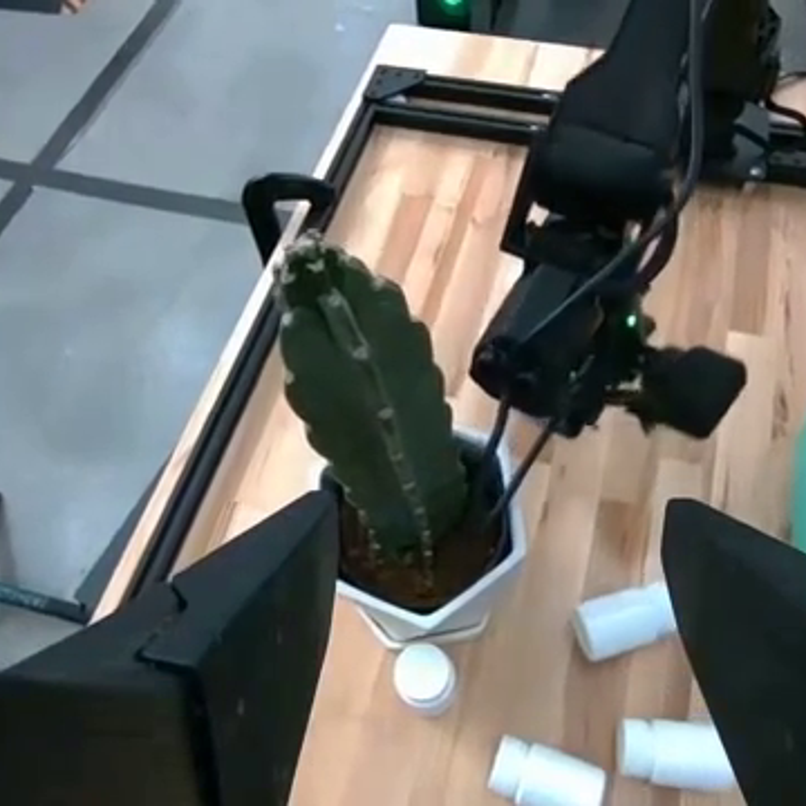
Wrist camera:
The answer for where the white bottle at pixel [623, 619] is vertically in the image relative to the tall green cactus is down.
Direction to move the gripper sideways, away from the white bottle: left.
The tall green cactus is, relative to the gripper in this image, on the left.
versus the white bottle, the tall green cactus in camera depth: closer
